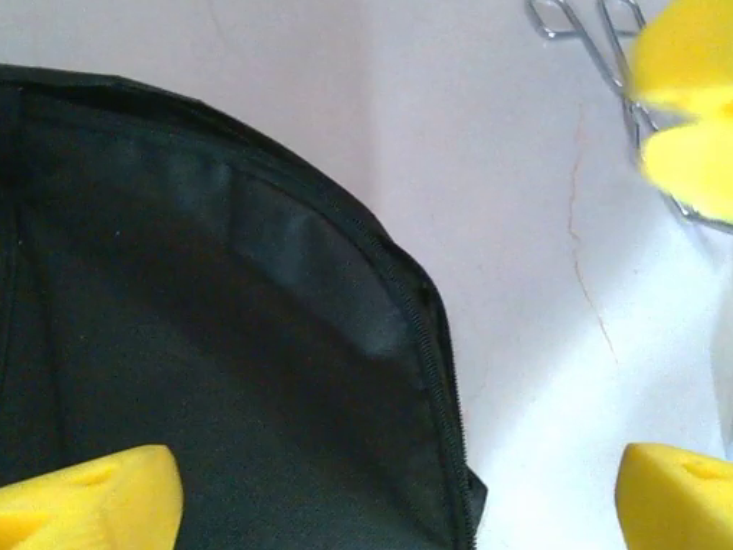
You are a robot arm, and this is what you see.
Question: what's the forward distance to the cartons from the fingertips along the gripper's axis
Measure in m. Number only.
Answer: no cartons in view

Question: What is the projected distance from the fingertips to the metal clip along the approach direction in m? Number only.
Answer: 0.385

